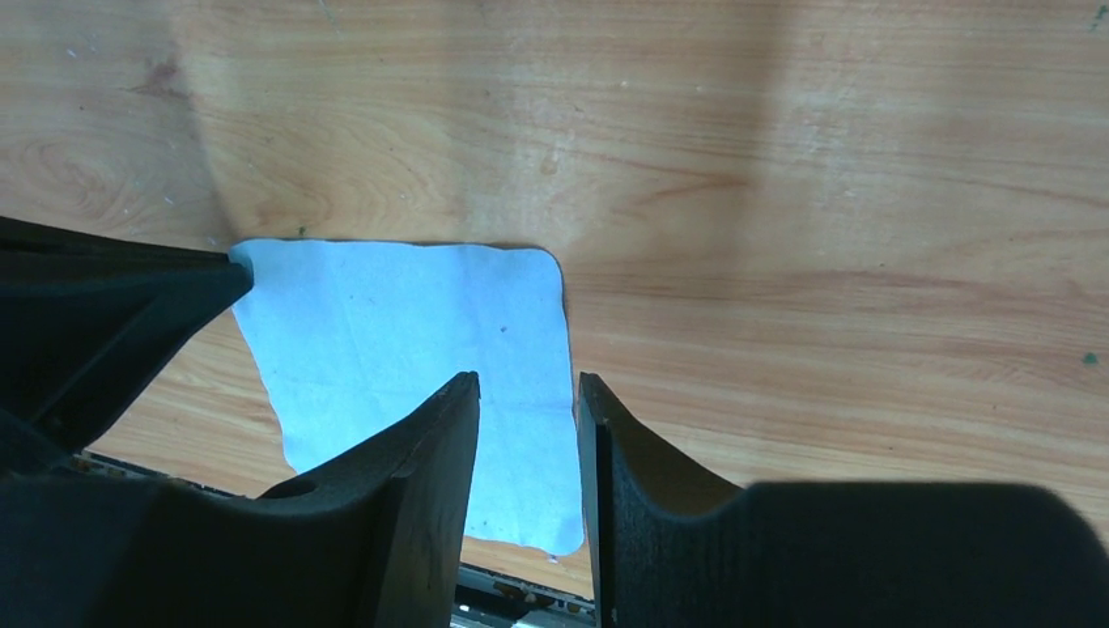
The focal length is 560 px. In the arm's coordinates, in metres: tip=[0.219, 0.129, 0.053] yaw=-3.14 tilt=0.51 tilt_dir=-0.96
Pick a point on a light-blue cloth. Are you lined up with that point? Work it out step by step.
Light-blue cloth: at (372, 317)
Where the gripper would land: (567, 321)
Error right in the picture ≈ -0.075 m
Error up in the picture ≈ -0.010 m
Picture right, in the arm's axes = (cos(yaw), sin(yaw)) = (cos(-3.14), sin(-3.14)) = (-1.000, -0.002)
Picture up, in the arm's axes = (-sin(yaw), cos(yaw)) = (0.002, -1.000)
Move = error right × picture right + error up × picture up = -0.075 × (-1.000, -0.002) + (-0.010) × (0.002, -1.000) = (0.075, 0.010) m
New position = tip + move = (0.219, 0.129) + (0.075, 0.010) = (0.294, 0.139) m
Distance to move = √(0.075² + 0.010²) = 0.076 m
Lined up (within 0.02 m)? 0.076 ≥ 0.02, so no
